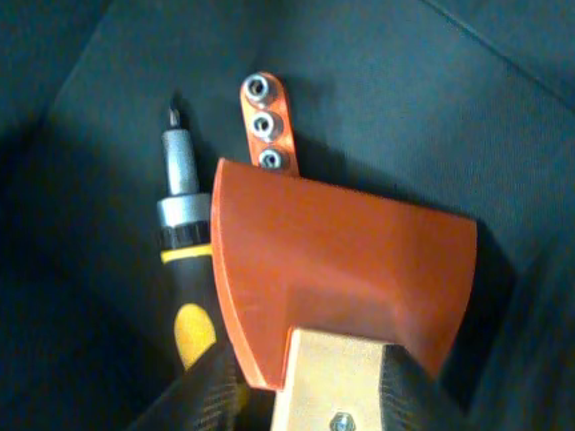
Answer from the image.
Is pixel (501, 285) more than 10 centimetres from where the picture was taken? Yes.
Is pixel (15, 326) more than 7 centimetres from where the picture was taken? Yes.
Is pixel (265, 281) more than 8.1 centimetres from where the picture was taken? Yes.
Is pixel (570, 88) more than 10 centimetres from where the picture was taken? Yes.
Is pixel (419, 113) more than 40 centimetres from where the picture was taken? No.
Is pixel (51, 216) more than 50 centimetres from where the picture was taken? No.
